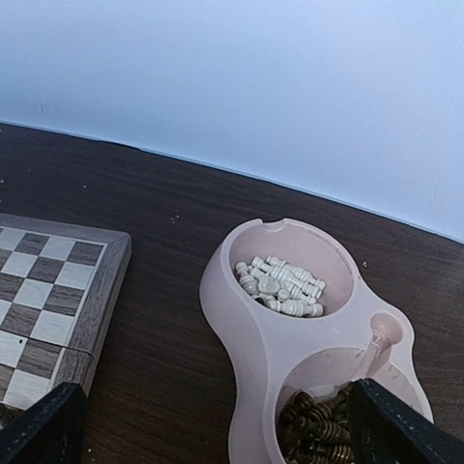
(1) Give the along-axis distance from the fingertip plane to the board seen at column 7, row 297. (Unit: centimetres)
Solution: 14.0 centimetres
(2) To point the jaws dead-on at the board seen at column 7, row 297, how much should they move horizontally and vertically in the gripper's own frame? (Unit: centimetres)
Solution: left by 18.4 centimetres / down by 6.7 centimetres
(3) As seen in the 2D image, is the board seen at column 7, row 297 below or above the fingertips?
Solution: above
